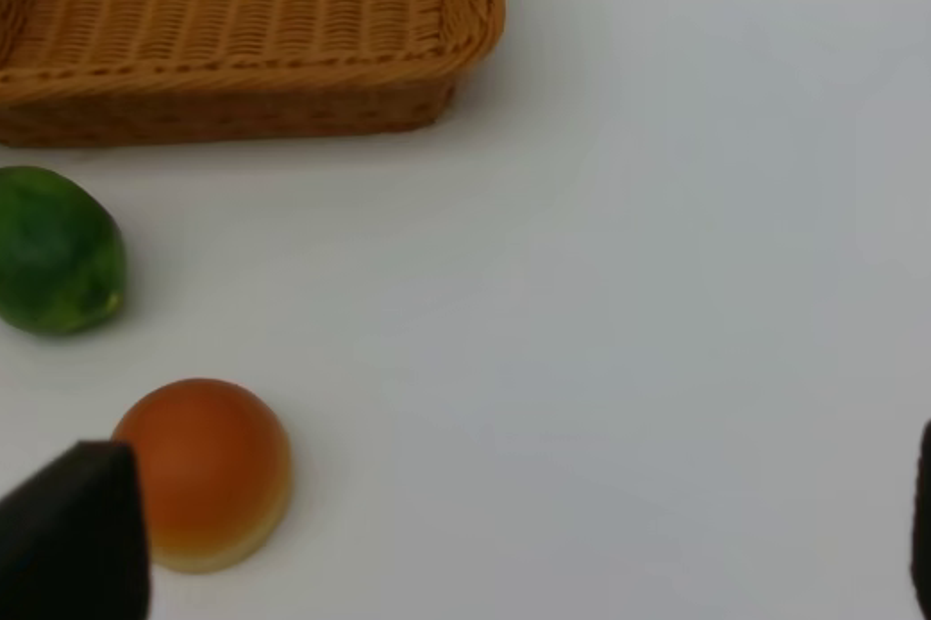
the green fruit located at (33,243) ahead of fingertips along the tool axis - 12.0 inches
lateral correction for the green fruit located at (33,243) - left: 7.1 inches
